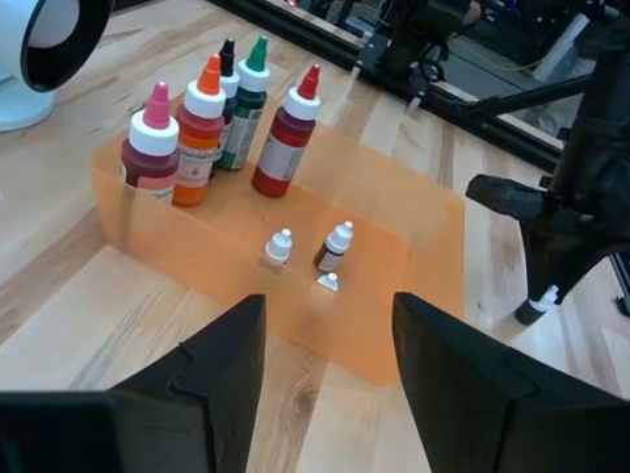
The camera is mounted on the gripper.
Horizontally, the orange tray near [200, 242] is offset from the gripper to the left.
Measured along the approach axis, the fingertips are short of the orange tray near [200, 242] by 14.7 centimeters.
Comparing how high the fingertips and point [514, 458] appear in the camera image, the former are higher.
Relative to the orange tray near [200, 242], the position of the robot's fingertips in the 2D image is lower.
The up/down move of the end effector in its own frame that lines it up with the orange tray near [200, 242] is 3.4 centimeters down.
